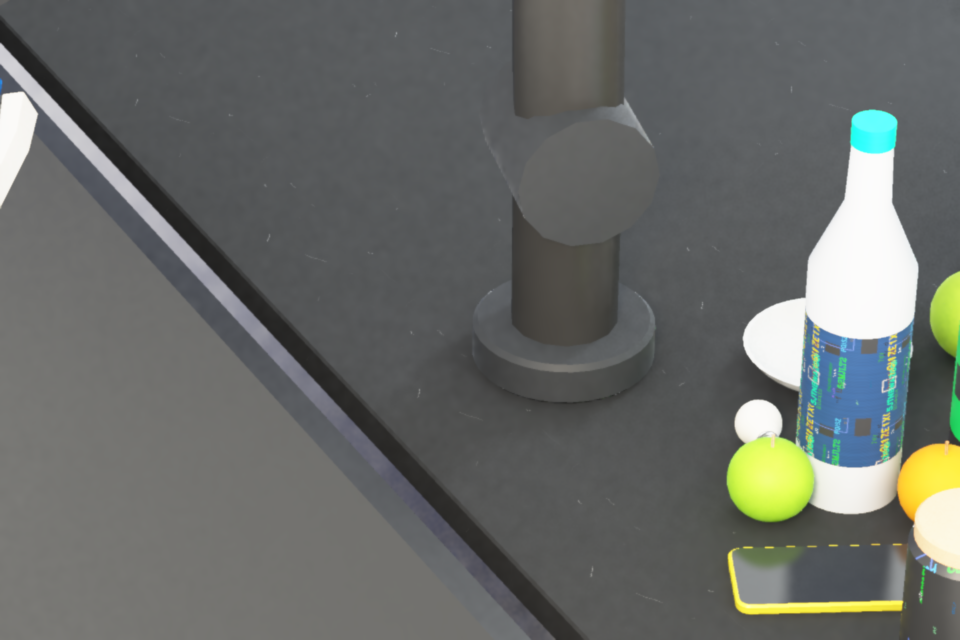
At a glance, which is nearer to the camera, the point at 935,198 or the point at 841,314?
the point at 841,314

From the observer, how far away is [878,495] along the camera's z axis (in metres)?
2.498

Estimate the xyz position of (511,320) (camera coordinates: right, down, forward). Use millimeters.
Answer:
(24, 0, 2644)

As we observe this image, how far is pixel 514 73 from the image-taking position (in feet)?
8.276

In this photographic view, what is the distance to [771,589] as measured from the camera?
2411mm

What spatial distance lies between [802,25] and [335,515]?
952mm

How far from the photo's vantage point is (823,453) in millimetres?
2479

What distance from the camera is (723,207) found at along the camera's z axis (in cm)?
285.1

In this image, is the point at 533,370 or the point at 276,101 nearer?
the point at 533,370

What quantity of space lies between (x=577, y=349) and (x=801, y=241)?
28.3 centimetres

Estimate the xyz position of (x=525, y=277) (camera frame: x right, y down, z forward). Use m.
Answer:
(0.034, -0.032, 2.597)

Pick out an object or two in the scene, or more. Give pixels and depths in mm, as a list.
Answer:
- bottle (858, 334): 2416 mm

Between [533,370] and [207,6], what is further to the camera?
[207,6]

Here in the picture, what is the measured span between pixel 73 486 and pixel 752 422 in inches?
23.56

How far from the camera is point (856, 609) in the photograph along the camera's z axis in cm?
240.1

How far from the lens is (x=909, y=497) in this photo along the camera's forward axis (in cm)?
245.9

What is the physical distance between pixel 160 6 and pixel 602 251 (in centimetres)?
70.8

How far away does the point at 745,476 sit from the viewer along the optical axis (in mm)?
2462
